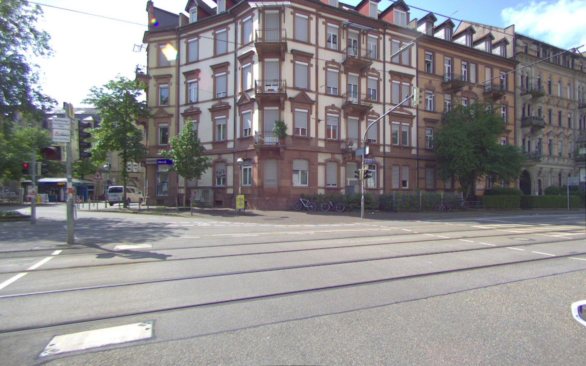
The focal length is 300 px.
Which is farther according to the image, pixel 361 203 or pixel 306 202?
pixel 306 202

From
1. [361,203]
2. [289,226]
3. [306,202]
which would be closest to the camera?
[289,226]

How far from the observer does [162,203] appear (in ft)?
91.0

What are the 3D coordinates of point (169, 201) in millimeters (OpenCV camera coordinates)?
(-11595, 1476, 27747)

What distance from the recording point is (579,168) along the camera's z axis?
33.8 meters

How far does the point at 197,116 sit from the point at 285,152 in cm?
959

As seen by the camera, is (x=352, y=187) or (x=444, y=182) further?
(x=444, y=182)

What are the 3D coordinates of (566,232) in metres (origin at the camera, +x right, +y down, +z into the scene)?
(9.99, 1.66, 11.06)

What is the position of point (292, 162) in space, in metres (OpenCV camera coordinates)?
(-0.23, -1.69, 23.27)

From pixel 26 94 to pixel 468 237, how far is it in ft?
76.4

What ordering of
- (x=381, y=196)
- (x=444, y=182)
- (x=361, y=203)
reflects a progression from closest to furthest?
(x=361, y=203)
(x=381, y=196)
(x=444, y=182)

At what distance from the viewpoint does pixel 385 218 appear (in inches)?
684

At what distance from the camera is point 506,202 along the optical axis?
2588 cm

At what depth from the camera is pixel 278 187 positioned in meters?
22.8

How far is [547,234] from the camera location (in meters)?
10.3

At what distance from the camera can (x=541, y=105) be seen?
3705cm

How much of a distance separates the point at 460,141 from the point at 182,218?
68.2ft

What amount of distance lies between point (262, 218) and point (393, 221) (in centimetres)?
705

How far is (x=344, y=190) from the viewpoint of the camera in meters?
24.2

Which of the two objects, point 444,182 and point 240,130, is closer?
point 240,130

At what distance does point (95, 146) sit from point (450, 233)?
25.3 m

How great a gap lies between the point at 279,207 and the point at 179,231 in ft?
40.3

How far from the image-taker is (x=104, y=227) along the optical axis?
459 inches
